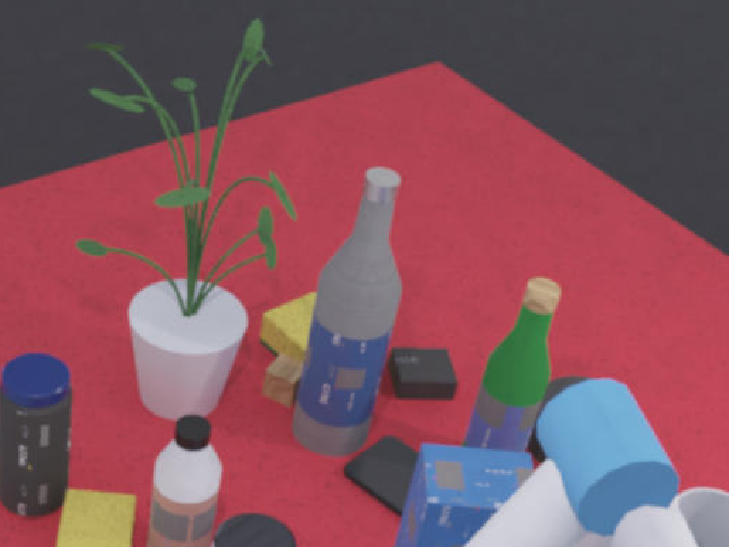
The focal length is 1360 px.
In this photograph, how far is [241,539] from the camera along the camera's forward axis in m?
1.052

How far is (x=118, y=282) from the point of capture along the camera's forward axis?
147.4 centimetres

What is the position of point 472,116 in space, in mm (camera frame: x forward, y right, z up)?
(1896, 150, 217)

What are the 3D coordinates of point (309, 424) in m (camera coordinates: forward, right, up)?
(1.301, -0.053, -0.145)

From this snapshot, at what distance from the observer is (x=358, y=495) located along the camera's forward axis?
128.0cm

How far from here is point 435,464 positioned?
1090 mm

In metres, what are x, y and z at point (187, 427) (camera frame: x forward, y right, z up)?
(1.099, -0.144, -0.125)

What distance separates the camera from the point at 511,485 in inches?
42.74

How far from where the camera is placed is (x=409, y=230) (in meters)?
1.648

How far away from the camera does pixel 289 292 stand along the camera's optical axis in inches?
59.48

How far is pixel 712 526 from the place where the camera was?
1.272 metres

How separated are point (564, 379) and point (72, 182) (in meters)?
0.628

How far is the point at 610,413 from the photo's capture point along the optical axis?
0.845 metres
